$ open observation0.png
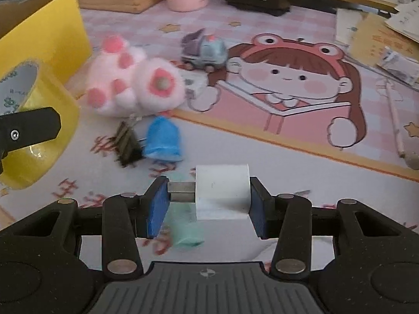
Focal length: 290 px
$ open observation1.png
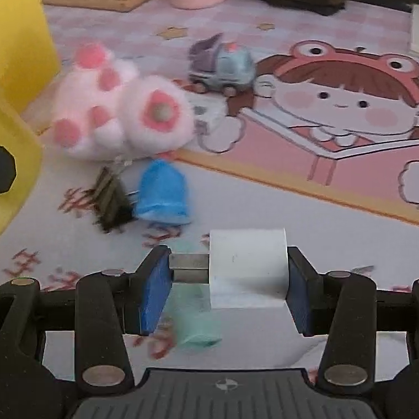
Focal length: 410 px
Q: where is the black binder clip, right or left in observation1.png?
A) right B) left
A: B
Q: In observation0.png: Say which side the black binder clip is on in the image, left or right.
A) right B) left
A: B
